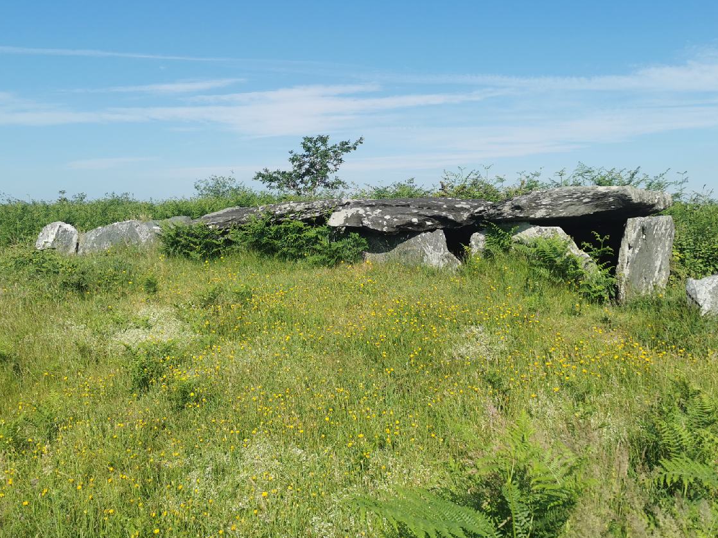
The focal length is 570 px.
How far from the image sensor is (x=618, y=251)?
39.3ft

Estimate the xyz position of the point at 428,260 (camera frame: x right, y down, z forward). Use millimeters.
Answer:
(1616, -189, 13178)

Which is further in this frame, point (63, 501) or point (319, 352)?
point (319, 352)

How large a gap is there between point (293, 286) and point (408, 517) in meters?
8.49

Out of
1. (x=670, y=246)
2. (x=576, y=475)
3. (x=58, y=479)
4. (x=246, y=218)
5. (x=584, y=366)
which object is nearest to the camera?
(x=576, y=475)

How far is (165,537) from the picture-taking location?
4877mm

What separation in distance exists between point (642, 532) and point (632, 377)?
433 cm

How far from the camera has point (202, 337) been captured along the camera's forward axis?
9.06 m

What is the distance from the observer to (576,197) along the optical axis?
11881mm

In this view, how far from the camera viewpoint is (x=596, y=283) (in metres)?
10.8

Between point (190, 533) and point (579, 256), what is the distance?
9148 mm

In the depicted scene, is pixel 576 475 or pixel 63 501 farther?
pixel 63 501

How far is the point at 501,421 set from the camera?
19.3ft

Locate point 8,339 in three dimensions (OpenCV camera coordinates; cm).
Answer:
(-544, 109, 912)

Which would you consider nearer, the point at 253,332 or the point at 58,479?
the point at 58,479

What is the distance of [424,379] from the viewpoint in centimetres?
756

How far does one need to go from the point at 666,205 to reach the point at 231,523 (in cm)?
1128

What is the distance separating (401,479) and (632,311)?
6761 millimetres

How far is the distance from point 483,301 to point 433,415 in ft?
12.9

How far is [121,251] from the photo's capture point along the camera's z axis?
15114 millimetres

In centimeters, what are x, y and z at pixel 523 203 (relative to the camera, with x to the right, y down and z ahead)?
(366, -147, 1249)

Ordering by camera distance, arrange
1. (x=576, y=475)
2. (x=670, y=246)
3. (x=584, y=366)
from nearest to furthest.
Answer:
(x=576, y=475) → (x=584, y=366) → (x=670, y=246)

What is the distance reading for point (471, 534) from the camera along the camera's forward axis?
3722 millimetres
